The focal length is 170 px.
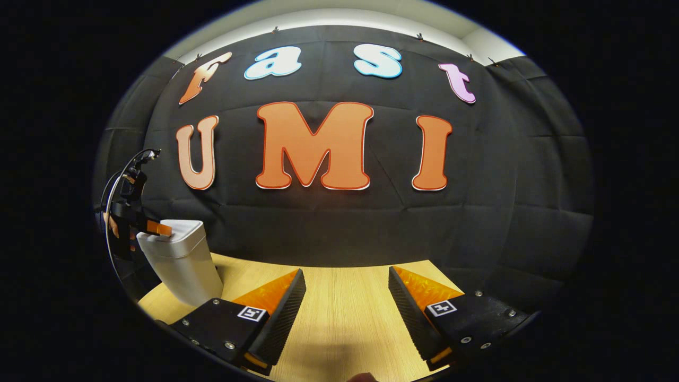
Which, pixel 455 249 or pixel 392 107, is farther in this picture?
pixel 455 249

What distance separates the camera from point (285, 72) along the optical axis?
45.3 cm

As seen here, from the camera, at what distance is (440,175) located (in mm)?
561

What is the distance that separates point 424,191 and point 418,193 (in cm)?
2.9

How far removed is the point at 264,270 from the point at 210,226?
0.326 m

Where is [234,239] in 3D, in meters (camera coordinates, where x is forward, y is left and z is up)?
(0.610, 0.450, -0.213)

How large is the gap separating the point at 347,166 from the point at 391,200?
205 mm

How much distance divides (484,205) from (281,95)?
1.010m

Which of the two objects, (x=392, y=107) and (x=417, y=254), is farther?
(x=417, y=254)

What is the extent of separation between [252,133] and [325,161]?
0.935ft

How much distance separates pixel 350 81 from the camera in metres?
0.469

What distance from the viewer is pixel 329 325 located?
1.135ft

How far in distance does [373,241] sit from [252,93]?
791 millimetres

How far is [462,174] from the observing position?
567 mm

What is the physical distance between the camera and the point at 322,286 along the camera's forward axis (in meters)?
0.544

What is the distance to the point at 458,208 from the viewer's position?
0.605 meters

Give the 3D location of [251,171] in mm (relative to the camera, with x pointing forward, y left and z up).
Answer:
(536, 309, 98)

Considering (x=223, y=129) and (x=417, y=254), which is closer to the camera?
(x=223, y=129)

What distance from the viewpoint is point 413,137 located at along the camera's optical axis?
522 mm

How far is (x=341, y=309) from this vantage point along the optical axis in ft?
1.384

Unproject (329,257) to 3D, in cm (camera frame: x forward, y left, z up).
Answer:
(64.5, 4.1, -28.2)
